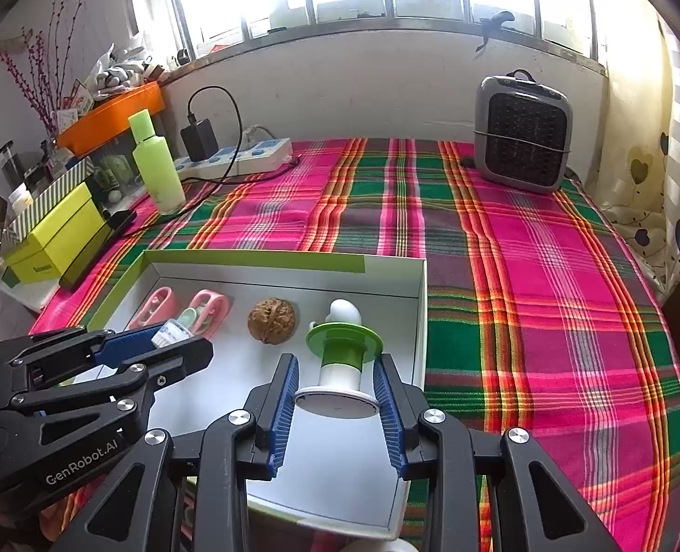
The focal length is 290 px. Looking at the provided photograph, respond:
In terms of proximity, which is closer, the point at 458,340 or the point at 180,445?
the point at 180,445

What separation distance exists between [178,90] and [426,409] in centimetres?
73.0

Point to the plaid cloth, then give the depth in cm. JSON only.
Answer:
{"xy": [544, 258], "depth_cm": 20.3}

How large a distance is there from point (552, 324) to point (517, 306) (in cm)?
3.1

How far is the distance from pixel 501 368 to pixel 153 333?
20.6cm

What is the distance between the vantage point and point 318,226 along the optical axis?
262 millimetres

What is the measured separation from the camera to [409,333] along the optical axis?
169 mm

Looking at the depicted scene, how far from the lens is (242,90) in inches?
18.68

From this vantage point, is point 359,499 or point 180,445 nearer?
point 180,445

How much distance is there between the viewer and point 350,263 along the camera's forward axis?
0.587 ft

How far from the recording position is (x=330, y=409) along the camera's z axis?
4.03 inches

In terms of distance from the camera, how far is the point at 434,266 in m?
0.209

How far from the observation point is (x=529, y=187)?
0.274 m

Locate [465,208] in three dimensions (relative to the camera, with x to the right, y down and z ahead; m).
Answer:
(0.126, -0.069, 0.263)

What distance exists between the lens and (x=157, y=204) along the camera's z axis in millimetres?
331

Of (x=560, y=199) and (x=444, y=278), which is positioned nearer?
(x=444, y=278)

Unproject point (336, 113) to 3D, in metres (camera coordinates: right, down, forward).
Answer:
(-0.006, -0.315, 0.488)

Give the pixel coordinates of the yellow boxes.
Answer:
(57, 240)

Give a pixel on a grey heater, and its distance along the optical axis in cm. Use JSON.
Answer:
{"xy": [523, 133], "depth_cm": 23.6}

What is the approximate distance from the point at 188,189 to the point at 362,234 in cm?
31.6
